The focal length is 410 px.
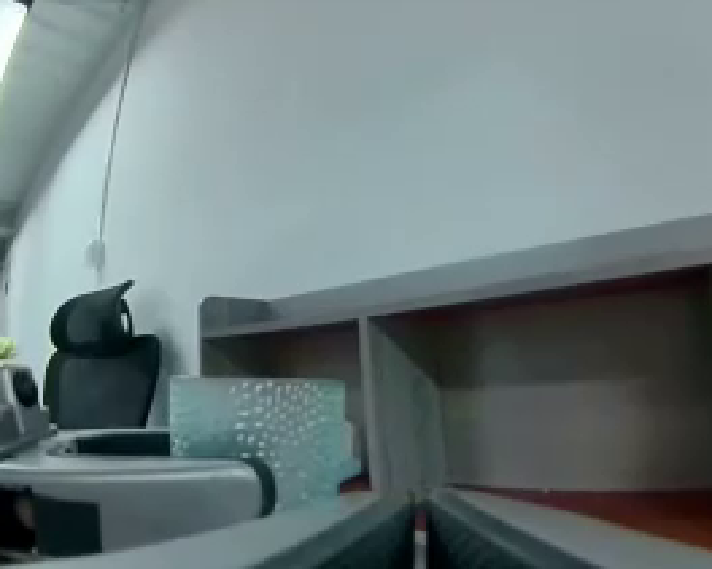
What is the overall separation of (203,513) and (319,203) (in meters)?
0.569

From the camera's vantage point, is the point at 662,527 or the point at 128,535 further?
the point at 662,527

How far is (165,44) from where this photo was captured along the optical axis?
1.264 metres

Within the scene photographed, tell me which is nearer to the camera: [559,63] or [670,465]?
[670,465]

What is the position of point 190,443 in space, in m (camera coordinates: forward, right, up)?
(0.143, -0.063, -0.058)

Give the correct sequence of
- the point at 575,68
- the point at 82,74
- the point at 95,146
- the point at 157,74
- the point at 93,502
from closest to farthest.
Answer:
the point at 93,502 < the point at 575,68 < the point at 157,74 < the point at 95,146 < the point at 82,74

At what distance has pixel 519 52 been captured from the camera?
1.501 feet

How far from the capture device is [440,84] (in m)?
0.529

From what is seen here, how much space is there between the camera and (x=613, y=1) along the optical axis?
380mm

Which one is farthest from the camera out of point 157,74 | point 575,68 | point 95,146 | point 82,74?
point 82,74

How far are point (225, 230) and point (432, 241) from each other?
48.2cm

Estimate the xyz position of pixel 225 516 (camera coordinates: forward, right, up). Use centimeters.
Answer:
(11.9, -4.3, -7.4)

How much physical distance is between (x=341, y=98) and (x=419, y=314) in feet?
1.415

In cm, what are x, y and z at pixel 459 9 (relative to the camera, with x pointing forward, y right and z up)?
(52.2, 14.3, 40.8)

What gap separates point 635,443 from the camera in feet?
1.088

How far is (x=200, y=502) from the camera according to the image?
4.61 inches

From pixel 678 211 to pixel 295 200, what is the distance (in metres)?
0.559

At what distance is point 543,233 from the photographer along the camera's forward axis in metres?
0.418

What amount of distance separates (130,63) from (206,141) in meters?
1.014

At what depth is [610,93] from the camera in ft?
1.247

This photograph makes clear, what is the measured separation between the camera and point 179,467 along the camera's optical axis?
11.9 cm

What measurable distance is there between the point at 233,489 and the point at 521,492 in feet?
1.254

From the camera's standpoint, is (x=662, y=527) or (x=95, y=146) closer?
(x=662, y=527)
